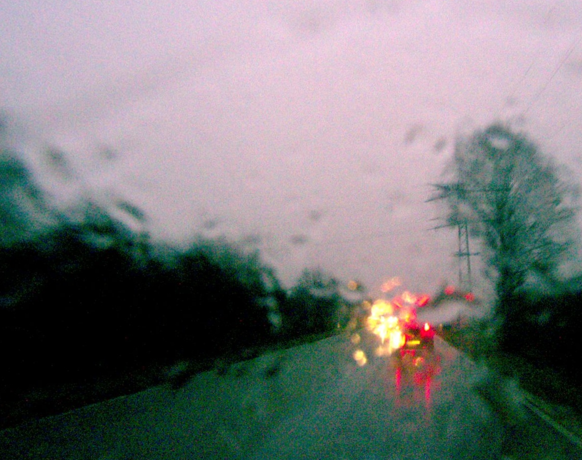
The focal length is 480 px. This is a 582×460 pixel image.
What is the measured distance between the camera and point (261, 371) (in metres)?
13.8

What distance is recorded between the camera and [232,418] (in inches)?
286

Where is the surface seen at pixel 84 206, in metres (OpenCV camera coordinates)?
(-7.68, -0.70, 21.48)

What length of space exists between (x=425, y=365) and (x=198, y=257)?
42.8 ft

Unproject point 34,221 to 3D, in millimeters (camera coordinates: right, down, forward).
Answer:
(-7126, -66, 16184)

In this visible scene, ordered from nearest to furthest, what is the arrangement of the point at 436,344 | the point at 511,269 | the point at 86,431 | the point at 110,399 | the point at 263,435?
the point at 263,435
the point at 86,431
the point at 110,399
the point at 436,344
the point at 511,269

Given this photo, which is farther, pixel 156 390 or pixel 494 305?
pixel 494 305

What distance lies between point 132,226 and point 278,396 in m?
13.7

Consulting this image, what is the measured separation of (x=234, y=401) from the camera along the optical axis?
8.79m

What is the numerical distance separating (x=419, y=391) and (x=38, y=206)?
13807mm

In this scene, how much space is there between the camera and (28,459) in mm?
5865

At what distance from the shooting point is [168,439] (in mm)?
6252

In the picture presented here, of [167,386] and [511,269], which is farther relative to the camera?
[511,269]

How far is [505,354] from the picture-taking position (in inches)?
595

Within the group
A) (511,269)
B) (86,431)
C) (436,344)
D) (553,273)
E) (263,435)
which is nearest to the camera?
(263,435)

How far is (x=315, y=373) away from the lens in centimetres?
1233

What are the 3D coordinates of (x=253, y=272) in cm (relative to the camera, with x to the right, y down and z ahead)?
(-221, 282, 3282)

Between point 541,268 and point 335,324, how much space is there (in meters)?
23.0

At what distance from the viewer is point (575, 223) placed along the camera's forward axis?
22253mm

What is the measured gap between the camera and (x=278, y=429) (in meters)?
6.39

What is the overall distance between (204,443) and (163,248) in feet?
62.6

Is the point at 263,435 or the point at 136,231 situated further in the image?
the point at 136,231

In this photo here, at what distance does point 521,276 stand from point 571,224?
11.8ft
